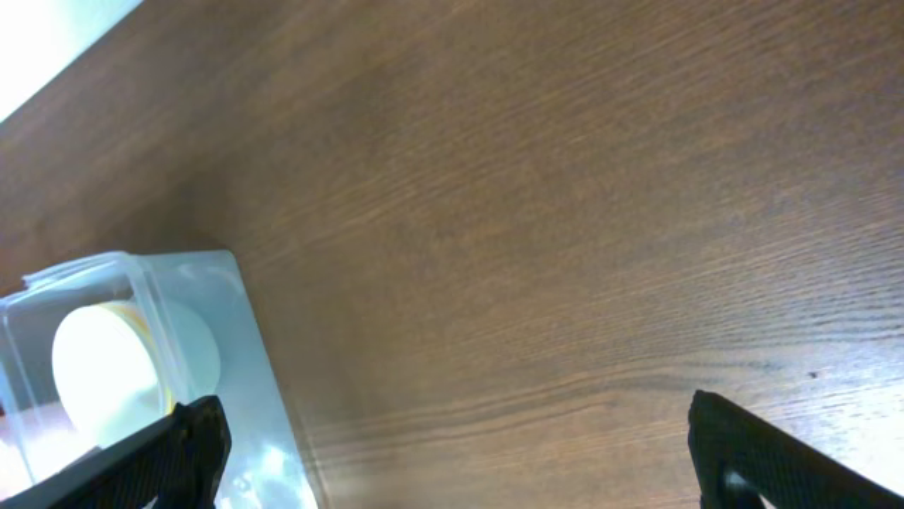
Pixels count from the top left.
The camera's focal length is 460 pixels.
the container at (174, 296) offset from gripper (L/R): Left by 19 cm
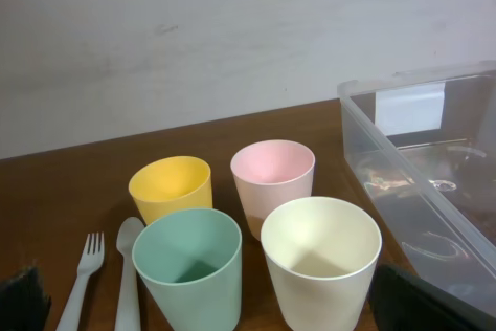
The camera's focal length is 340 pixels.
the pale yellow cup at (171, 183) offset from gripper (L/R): Left by 4 cm
